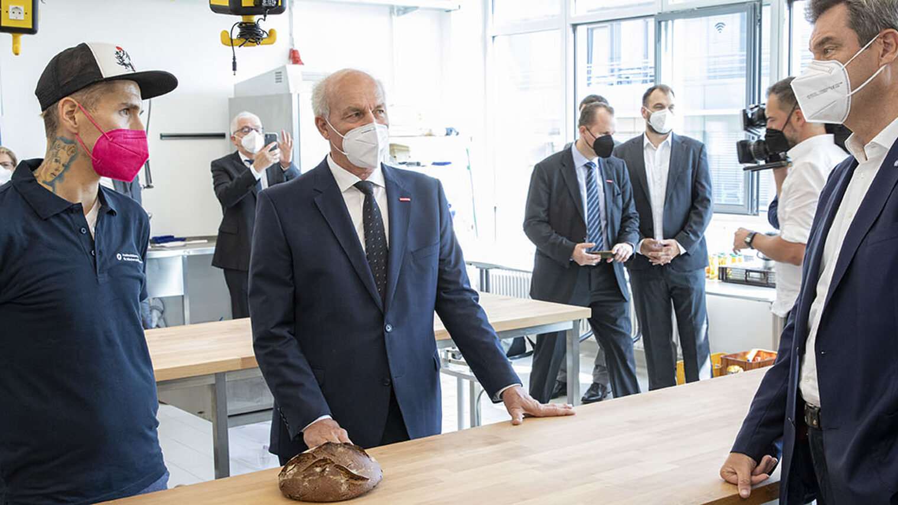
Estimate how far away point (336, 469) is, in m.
1.829
